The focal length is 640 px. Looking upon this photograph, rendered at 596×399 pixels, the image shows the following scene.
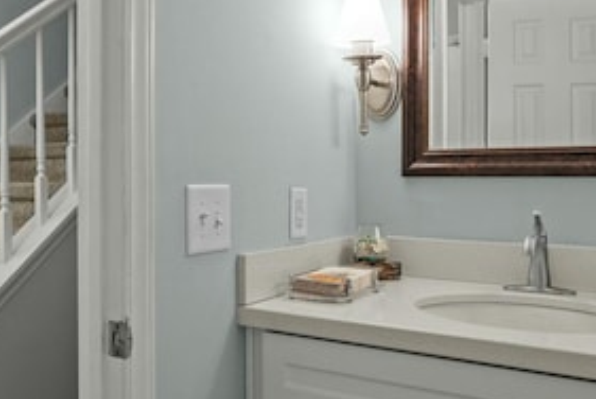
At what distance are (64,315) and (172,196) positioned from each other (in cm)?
139

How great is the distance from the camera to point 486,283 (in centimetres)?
163

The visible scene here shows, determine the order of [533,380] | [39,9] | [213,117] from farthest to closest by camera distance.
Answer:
[39,9] > [213,117] > [533,380]

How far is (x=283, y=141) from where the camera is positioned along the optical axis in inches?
57.3

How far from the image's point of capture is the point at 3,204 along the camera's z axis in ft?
7.11

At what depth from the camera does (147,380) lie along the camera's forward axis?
1107 millimetres

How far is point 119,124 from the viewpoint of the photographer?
1.08 meters

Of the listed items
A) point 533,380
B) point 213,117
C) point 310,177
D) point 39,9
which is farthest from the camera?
point 39,9

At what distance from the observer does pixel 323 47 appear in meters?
1.60

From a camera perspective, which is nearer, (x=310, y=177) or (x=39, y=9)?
(x=310, y=177)

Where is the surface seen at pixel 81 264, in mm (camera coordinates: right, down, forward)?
(-375, 111, 1103)

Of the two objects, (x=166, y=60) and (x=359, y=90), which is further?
(x=359, y=90)

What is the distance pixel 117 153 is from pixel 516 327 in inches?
37.6

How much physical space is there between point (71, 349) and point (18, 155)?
1.29 m

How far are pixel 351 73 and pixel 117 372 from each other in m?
1.00

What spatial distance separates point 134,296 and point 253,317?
0.29m

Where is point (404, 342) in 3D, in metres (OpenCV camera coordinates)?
(0.18, 0.25, 1.15)

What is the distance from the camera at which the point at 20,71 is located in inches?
136

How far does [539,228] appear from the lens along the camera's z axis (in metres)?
1.50

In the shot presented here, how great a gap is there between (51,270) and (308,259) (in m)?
1.17

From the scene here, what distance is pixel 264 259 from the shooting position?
4.48 ft

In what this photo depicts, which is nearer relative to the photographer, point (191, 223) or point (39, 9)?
point (191, 223)

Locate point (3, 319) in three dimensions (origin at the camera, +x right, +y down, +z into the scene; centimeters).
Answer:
(-98, 40, 212)
